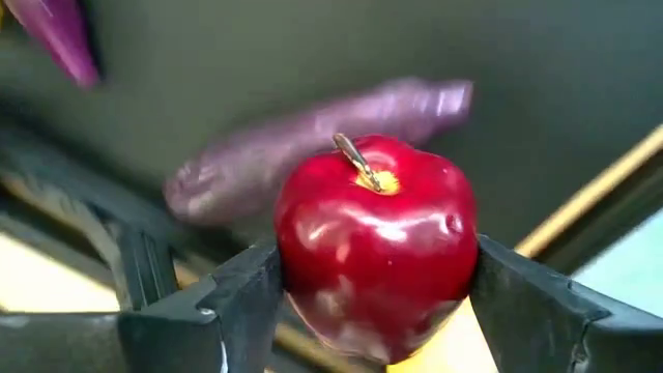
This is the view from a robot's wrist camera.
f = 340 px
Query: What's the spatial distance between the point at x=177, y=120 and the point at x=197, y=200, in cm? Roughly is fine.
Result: approximately 6 cm
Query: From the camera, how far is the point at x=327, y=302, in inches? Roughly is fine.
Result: approximately 4 in
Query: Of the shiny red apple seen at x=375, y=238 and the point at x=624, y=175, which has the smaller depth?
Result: the shiny red apple seen at x=375, y=238
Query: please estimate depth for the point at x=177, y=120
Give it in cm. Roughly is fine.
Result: approximately 23 cm
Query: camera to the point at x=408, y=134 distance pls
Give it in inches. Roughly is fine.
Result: approximately 7 in
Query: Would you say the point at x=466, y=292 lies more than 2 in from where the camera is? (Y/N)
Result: Y
